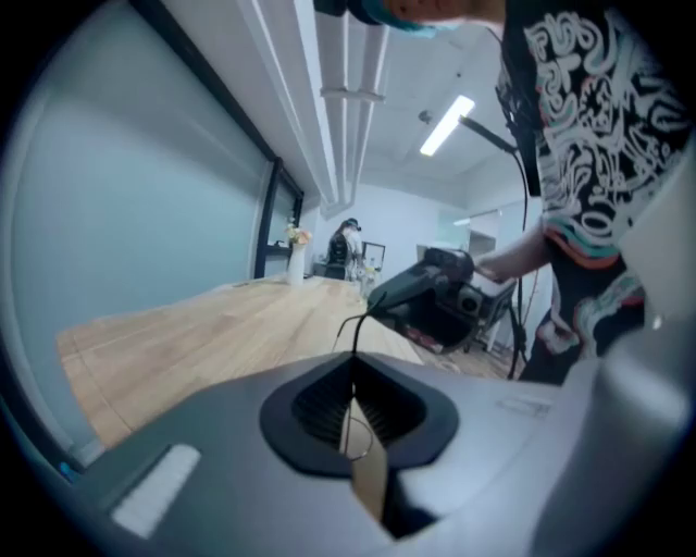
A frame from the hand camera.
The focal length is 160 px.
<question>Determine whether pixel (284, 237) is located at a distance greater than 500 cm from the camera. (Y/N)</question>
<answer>N.</answer>
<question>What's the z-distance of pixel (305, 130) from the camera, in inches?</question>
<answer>45.7 in.</answer>
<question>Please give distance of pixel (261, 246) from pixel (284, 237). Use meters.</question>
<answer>0.796 m.</answer>
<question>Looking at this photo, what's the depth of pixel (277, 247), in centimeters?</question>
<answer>189.3 cm.</answer>
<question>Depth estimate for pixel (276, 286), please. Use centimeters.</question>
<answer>80.8 cm.</answer>
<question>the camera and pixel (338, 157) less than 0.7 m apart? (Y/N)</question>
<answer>N.</answer>
